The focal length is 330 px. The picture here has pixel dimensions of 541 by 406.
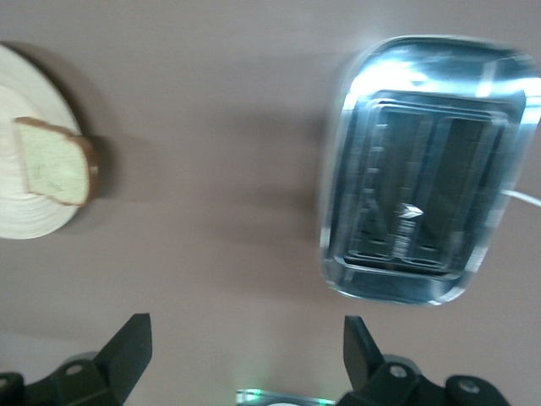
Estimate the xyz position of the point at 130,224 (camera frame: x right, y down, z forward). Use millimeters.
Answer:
(-239, 34, 549)

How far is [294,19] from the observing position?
41.1cm

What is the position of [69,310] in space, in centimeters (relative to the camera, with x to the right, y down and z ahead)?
(-39.9, 20.9, 63.7)

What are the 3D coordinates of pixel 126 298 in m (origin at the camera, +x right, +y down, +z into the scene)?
(-0.274, 0.176, 0.609)

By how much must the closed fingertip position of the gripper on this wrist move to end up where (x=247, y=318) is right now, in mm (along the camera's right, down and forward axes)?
(-35, 148, 432)

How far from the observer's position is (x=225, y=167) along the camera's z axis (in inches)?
19.42

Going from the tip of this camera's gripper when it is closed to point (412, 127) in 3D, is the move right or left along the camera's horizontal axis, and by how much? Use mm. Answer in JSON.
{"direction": "right", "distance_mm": 129}

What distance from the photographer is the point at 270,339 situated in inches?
23.97

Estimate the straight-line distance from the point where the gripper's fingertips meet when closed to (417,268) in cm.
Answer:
21.6

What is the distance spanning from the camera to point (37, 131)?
0.46 metres

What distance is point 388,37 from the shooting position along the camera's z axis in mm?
407

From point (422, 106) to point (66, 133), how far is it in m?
0.45

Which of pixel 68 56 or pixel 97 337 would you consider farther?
pixel 97 337

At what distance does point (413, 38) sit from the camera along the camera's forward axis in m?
0.26

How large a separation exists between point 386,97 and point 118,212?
1.500 feet

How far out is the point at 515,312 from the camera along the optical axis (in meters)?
0.53

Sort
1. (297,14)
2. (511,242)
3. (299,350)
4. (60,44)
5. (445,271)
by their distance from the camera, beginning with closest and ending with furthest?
(445,271)
(297,14)
(60,44)
(511,242)
(299,350)

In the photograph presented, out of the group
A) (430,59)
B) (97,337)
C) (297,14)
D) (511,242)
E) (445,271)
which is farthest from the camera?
(97,337)

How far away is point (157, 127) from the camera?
48.2 cm

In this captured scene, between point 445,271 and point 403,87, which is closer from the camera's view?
point 403,87

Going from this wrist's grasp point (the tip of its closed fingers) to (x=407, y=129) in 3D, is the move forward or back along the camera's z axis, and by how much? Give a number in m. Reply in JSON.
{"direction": "forward", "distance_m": 0.113}

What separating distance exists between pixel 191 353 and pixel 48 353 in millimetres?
320

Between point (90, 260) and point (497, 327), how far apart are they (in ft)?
2.35

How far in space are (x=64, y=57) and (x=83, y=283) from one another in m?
0.39

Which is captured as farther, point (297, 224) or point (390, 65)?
point (297, 224)

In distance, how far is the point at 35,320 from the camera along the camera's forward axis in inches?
25.92

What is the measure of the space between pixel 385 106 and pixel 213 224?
34.3cm
